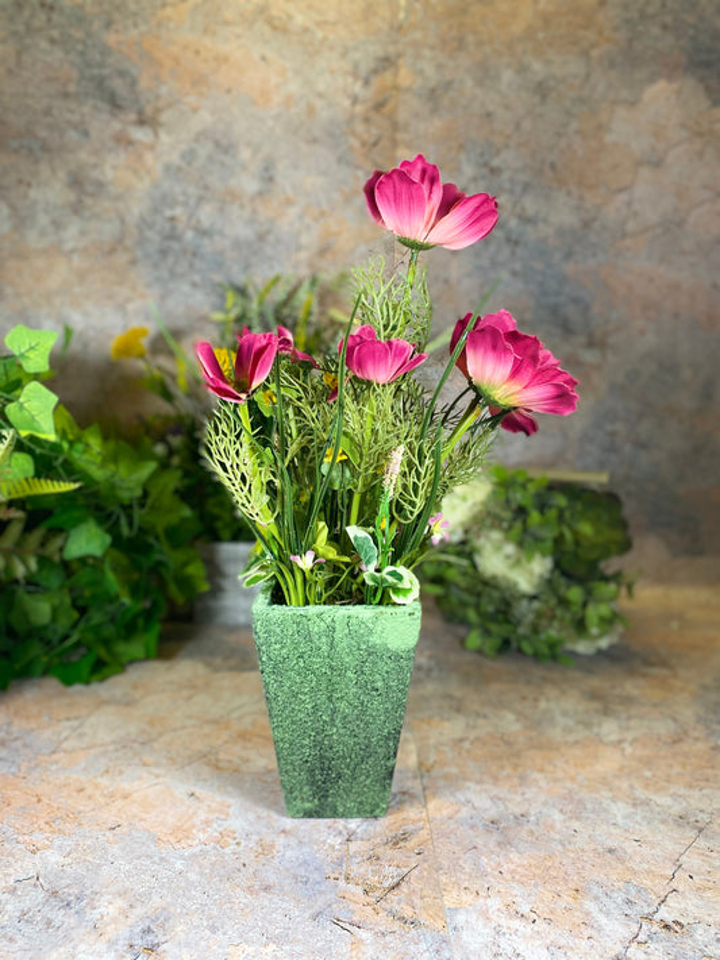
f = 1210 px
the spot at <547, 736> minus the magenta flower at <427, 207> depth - 0.21 m
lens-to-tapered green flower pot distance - 0.72 m
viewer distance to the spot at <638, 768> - 0.83 m
